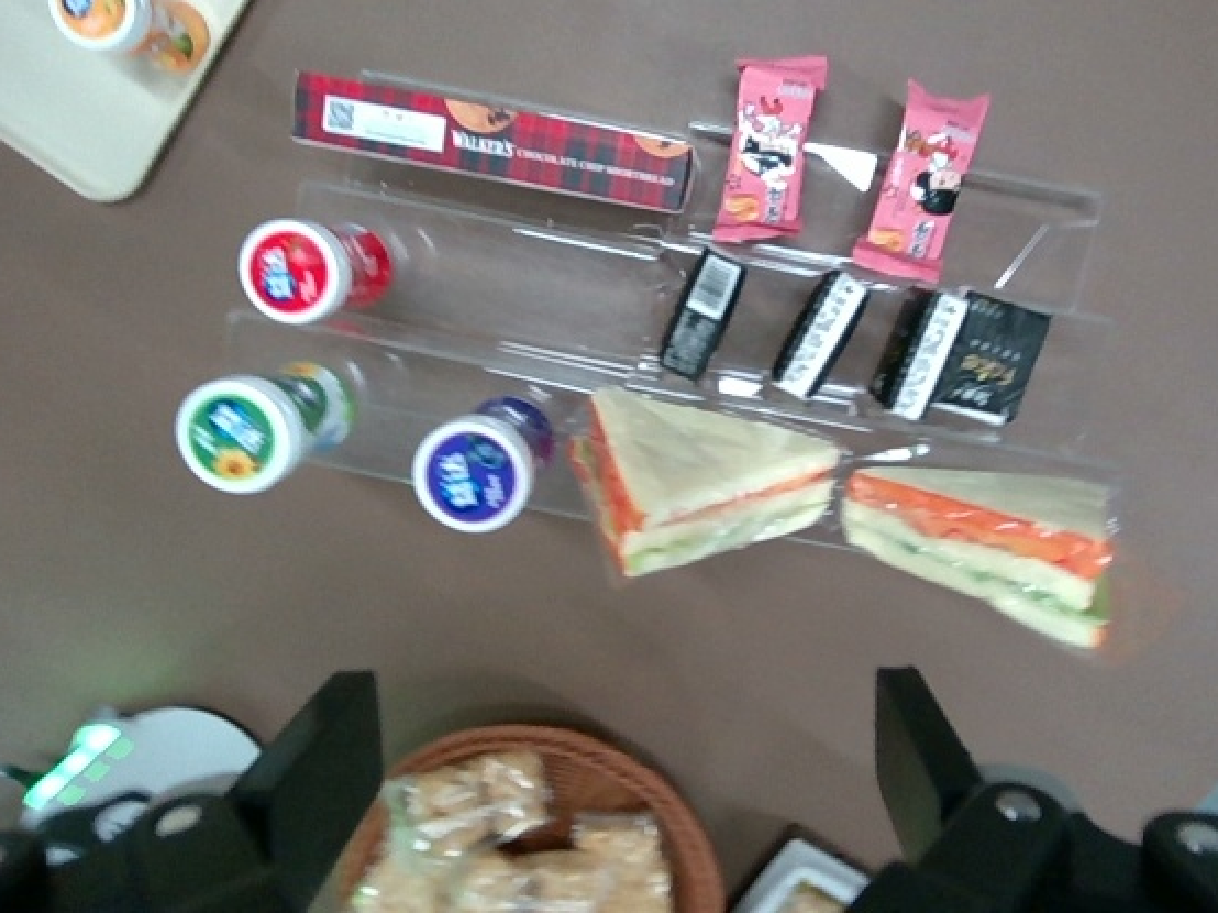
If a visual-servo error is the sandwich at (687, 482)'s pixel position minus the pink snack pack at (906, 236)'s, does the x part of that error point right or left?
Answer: left
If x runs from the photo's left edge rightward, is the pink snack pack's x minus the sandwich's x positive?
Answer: yes
